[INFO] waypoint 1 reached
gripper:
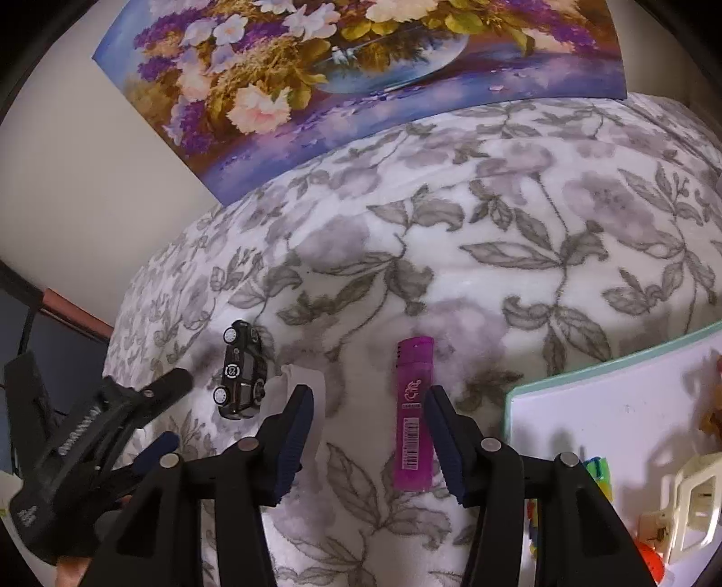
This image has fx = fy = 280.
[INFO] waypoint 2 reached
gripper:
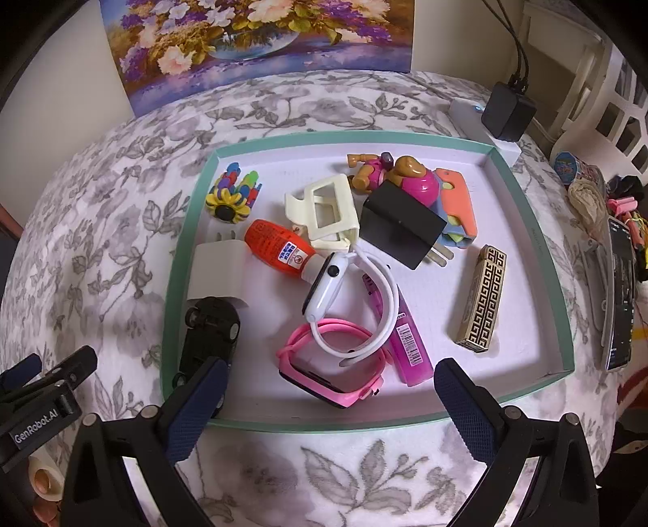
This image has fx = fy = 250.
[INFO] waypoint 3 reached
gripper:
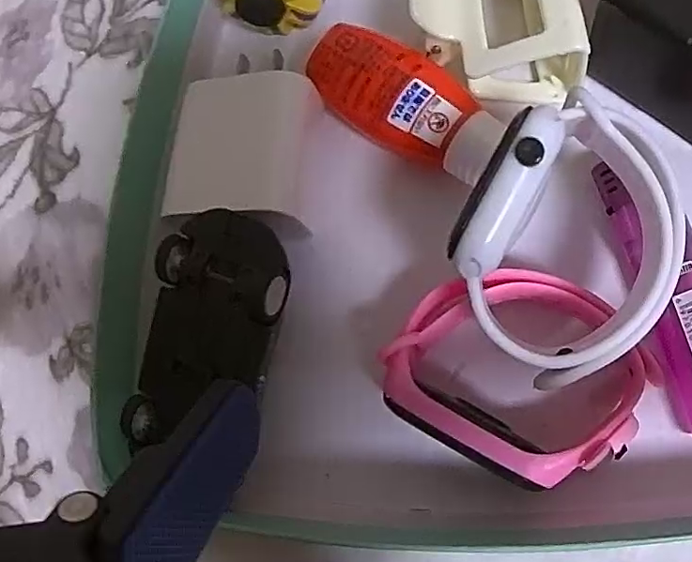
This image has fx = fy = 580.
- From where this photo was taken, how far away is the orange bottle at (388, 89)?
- Around 14.9 centimetres
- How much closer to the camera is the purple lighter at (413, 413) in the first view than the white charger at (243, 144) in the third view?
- 2.2 centimetres
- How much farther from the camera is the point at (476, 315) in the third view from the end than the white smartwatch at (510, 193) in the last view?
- 3.8 centimetres
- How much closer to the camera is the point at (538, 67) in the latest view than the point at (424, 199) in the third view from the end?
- 3.8 centimetres
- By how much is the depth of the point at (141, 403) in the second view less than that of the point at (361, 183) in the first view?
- 8.7 centimetres
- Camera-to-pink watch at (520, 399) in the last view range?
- Around 14.2 centimetres
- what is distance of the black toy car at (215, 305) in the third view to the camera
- Around 14.2 centimetres
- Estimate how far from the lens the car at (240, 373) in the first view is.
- Around 17.2 centimetres
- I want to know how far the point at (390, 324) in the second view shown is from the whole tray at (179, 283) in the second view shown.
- Around 14.5 centimetres
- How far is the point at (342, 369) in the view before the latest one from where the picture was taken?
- Around 15.1 centimetres
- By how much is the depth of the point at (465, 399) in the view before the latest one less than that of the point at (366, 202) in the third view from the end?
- 14.3 centimetres
